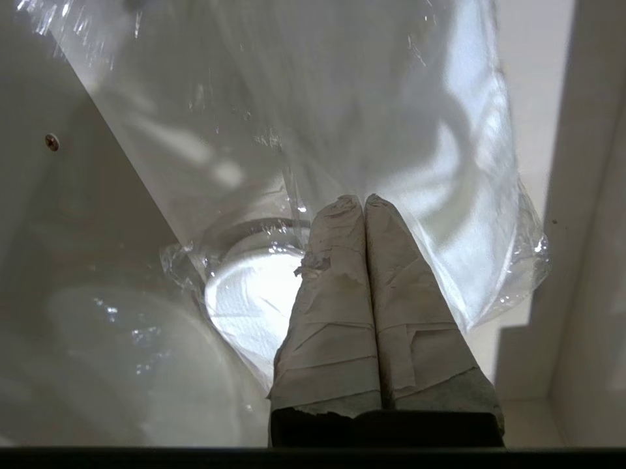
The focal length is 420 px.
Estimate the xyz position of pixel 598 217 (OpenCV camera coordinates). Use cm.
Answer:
(18.0, -1.1, 25.8)

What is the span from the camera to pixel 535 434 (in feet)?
1.268

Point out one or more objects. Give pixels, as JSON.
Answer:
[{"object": "wrapped white slippers", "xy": [252, 303]}]

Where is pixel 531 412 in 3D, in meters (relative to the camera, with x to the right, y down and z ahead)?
(0.214, 0.174, 0.402)

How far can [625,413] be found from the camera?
0.907ft

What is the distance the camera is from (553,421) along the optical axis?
39.1 cm

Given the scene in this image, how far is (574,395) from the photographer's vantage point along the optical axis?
34.8 cm

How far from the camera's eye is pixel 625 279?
0.822 ft

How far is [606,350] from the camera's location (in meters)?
0.287

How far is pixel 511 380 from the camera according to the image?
0.397 metres

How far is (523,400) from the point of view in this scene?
411 mm
